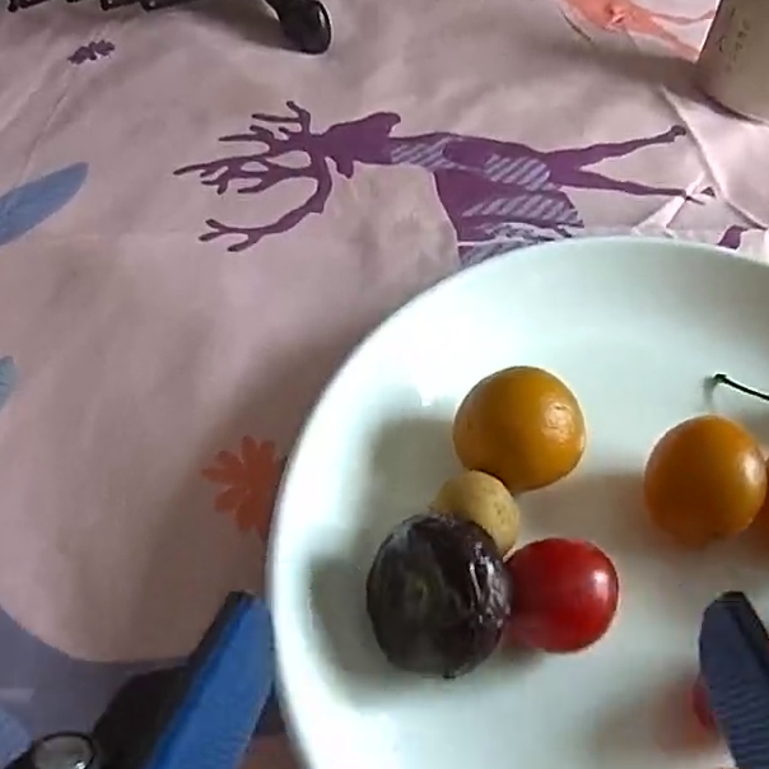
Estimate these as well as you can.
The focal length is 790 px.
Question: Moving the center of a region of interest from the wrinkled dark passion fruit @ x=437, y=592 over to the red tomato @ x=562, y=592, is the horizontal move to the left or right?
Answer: right

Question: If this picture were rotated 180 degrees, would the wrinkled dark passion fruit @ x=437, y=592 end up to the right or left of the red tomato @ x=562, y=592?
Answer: right

